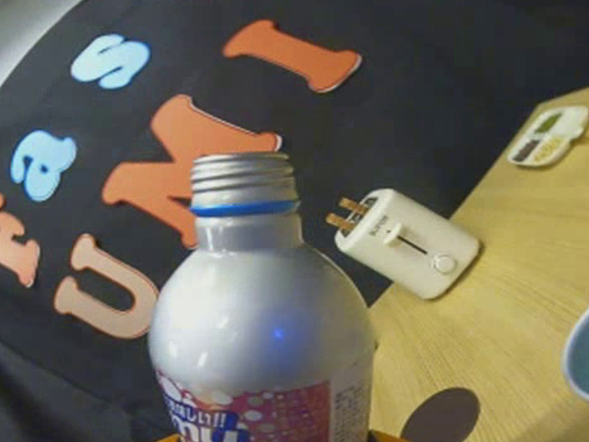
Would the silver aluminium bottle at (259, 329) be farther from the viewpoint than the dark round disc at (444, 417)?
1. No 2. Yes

1. No

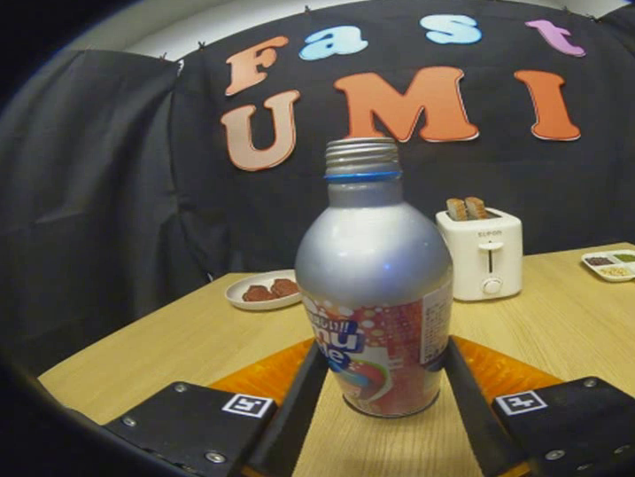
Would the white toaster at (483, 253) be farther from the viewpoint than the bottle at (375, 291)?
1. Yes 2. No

1. Yes

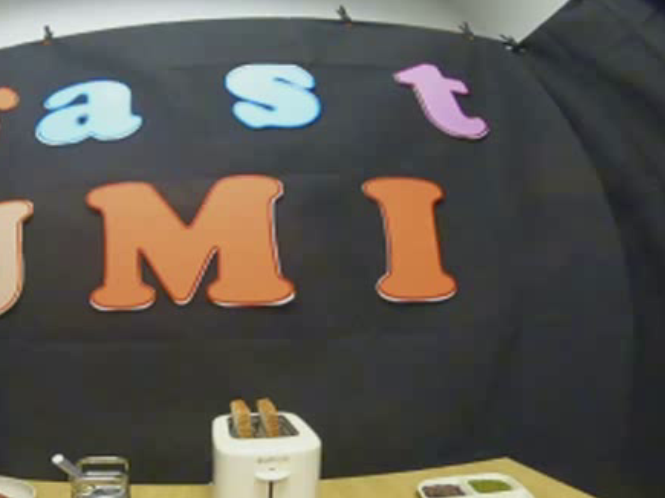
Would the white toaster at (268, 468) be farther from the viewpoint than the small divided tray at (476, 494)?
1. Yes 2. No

2. No

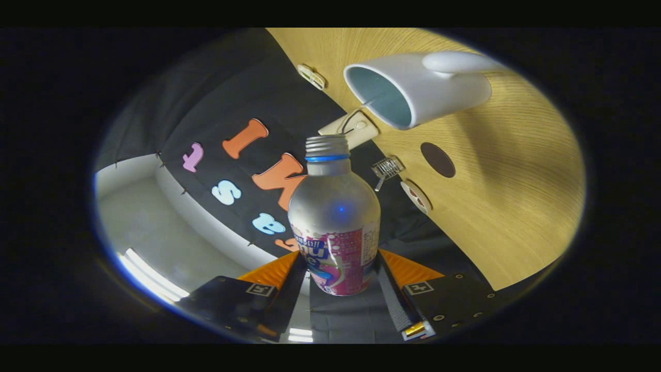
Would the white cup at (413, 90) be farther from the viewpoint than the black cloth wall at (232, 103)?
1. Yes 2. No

2. No

